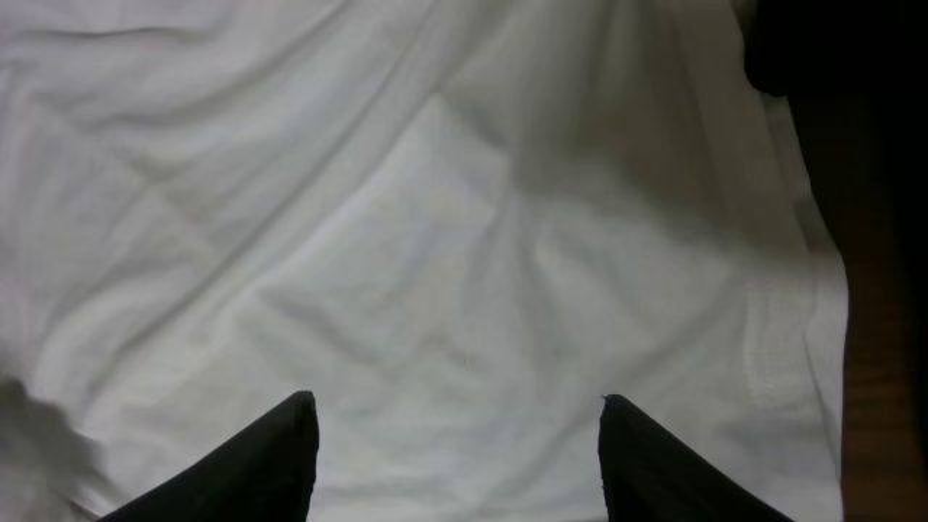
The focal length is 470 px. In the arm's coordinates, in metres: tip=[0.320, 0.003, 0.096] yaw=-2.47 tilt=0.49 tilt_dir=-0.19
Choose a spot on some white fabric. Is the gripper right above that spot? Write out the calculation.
White fabric: pixel (427, 209)
Spot straight below the gripper: (544, 327)
Gap right in the image ≈ -0.053 m
Gap up in the image ≈ 0.049 m
Image right, in the arm's axes = (cos(yaw), sin(yaw)) = (cos(-2.47), sin(-2.47)) = (-0.783, -0.622)
Image up, in the arm's axes = (-sin(yaw), cos(yaw)) = (0.622, -0.783)
Move = gap right × image right + gap up × image up = -0.053 × (-0.783, -0.622) + 0.049 × (0.622, -0.783) = (0.072, -0.005) m
New position = tip + move = (0.320, 0.003) + (0.072, -0.005) = (0.392, -0.002) m
Length of the move = √(0.072² + (-0.005)²) = 0.072 m
Lined up (within 0.02 m)? 0.072 ≥ 0.02, so no
